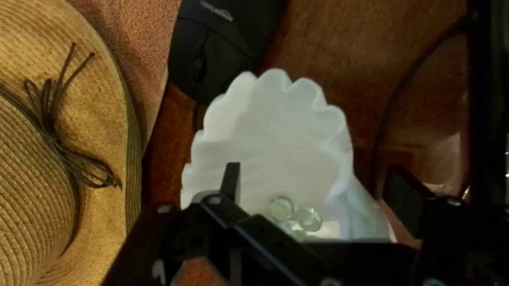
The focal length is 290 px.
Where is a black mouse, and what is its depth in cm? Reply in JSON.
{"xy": [214, 47], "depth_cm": 17.2}
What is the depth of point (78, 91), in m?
0.211
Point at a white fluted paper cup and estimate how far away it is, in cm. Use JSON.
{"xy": [274, 131], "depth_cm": 16.4}
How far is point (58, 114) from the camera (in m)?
0.213
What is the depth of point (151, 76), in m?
0.211
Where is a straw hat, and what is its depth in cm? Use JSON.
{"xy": [36, 175], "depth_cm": 19.2}
